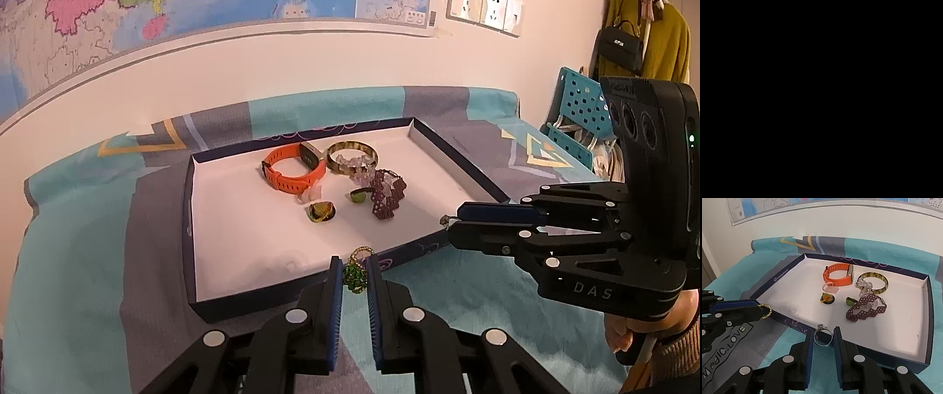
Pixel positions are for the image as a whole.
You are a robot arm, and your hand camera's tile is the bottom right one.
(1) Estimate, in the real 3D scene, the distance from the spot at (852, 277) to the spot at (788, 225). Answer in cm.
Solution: I get 31.7 centimeters.
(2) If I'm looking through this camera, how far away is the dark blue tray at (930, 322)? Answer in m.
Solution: Approximately 0.154 meters.
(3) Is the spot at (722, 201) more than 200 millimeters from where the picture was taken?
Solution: Yes.
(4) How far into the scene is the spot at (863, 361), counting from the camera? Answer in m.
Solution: Depth: 0.073 meters.
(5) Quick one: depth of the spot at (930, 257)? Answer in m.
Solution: It's 0.256 meters away.
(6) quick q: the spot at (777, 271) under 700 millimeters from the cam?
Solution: Yes.
